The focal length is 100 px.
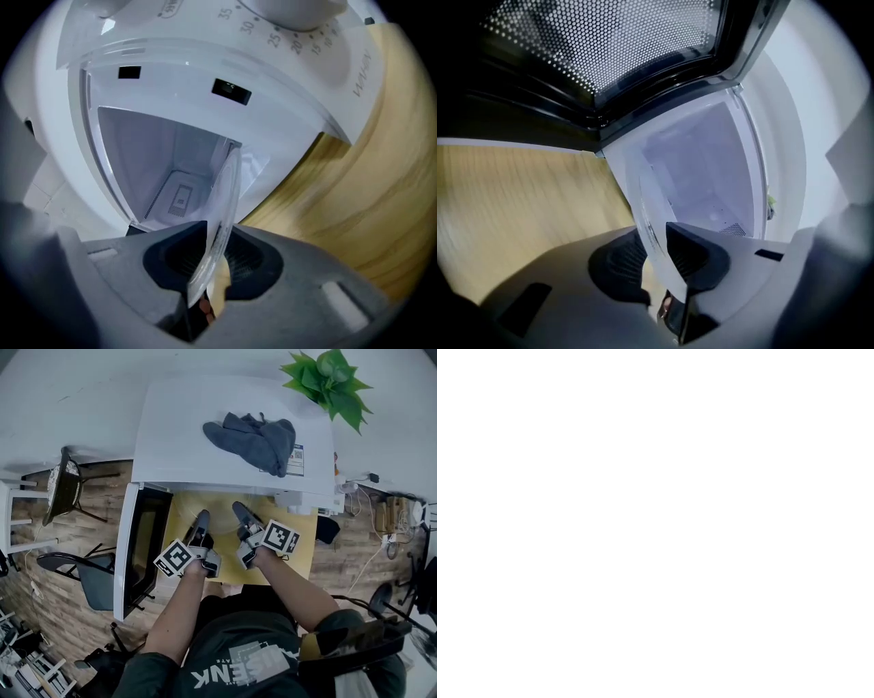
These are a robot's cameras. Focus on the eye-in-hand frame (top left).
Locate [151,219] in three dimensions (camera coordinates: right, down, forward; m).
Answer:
(-0.188, 0.132, 0.251)

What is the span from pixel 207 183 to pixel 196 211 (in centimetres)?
13.1

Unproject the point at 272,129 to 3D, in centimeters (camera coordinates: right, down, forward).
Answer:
(4.2, -3.3, 7.0)

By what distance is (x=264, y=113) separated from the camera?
0.063 metres

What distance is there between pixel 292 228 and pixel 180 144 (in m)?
0.378

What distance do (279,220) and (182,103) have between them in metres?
0.160

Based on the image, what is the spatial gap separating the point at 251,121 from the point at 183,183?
0.386 meters

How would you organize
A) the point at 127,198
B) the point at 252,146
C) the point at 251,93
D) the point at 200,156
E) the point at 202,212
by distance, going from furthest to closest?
the point at 200,156 > the point at 202,212 > the point at 127,198 > the point at 252,146 > the point at 251,93

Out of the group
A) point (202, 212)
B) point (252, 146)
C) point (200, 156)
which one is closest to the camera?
point (252, 146)

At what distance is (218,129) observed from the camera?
0.240 feet

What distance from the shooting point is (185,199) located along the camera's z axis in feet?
1.217

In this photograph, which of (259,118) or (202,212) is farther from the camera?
(202,212)

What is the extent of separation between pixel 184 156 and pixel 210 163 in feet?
0.359

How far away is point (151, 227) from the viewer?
0.774 feet

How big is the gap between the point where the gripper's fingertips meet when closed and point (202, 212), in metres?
0.239

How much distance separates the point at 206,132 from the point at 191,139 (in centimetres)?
5.8

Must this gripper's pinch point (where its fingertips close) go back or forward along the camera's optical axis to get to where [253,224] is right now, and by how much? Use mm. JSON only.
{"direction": "forward", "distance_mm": 52}

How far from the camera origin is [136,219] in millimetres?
206

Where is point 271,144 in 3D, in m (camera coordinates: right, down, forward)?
(0.044, -0.023, 0.077)

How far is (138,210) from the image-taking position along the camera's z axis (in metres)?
0.206

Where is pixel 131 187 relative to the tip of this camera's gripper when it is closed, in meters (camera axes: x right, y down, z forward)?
(-0.166, -0.023, 0.067)

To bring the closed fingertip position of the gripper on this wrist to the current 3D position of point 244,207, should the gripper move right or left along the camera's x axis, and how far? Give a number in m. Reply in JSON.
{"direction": "right", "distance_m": 0.045}

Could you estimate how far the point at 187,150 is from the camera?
0.373 metres

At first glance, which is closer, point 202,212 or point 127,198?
point 127,198

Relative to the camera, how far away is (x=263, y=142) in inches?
3.03

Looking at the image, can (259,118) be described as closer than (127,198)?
Yes

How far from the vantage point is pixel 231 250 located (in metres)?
0.084
